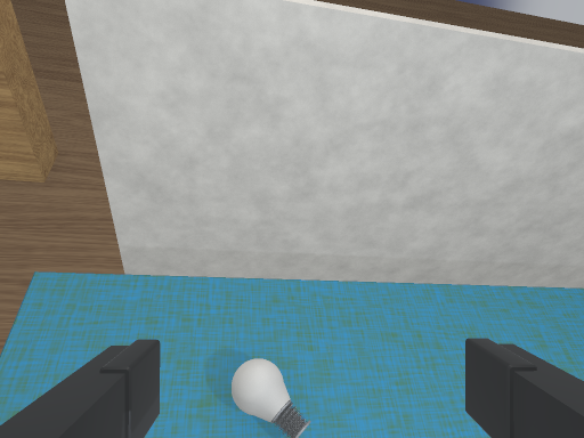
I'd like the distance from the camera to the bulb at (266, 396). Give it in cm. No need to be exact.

34 centimeters

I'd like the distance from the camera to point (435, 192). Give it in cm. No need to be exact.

81 centimeters

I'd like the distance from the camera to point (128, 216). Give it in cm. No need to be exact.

78 centimeters

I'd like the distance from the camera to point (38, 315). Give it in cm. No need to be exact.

39 centimeters

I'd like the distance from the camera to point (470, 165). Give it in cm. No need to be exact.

76 centimeters

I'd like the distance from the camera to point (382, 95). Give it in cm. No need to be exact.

63 centimeters

